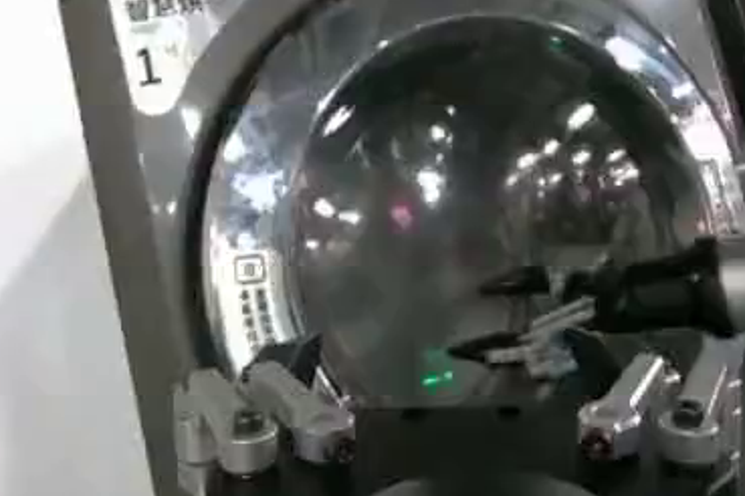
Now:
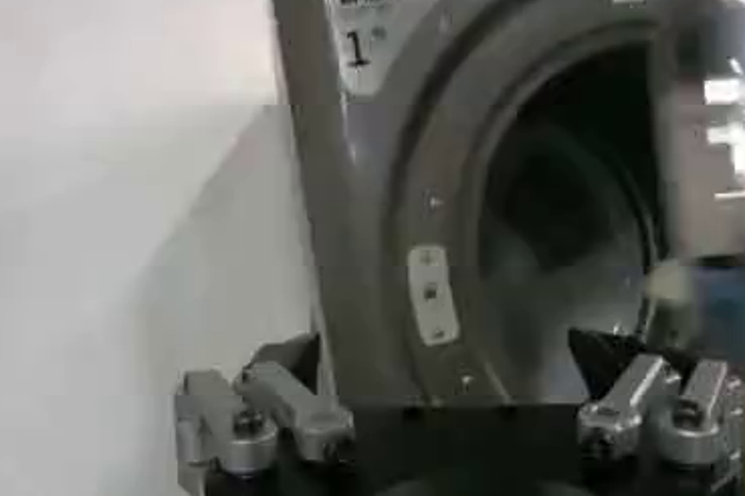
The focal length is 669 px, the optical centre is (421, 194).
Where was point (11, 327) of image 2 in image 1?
out of view
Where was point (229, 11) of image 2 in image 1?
hidden
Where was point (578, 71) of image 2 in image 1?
[384, 81]
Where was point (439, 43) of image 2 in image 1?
[235, 58]
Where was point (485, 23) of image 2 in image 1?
[283, 37]
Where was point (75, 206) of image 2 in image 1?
out of view
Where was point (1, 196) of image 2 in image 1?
out of view
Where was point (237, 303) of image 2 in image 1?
[99, 328]
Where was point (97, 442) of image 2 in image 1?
out of view
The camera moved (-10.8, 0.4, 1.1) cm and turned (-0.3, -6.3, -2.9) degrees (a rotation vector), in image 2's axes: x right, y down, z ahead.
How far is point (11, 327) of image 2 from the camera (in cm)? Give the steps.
In image 1: out of view, so can't triangulate
Depth by eye ≈ 111.1 cm
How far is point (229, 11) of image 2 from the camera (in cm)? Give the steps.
In image 1: hidden, so can't triangulate
Depth by eye ≈ 125.9 cm
